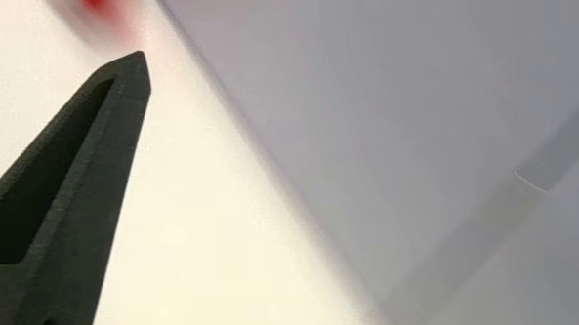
Find the difference in distance from the camera, pixel x=240, y=56 versus pixel x=503, y=185.
0.178 meters.
Pixel x=568, y=172 and pixel x=188, y=311: which is further from the camera?
Pixel x=188, y=311.
What's the length of the vector from pixel x=568, y=172 to pixel x=375, y=314?
0.208 meters.
Relative to the camera, is pixel x=375, y=314 nearer than pixel x=466, y=258?
Nope.
How far is pixel x=188, y=311 located from pixel x=345, y=152?
0.157 meters.
If you stretched a string from pixel x=466, y=258 straight to pixel x=503, y=185, how long would it be?
0.065 meters.
How far does pixel x=345, y=152 lie from the point of view of this shot?
0.467 meters.
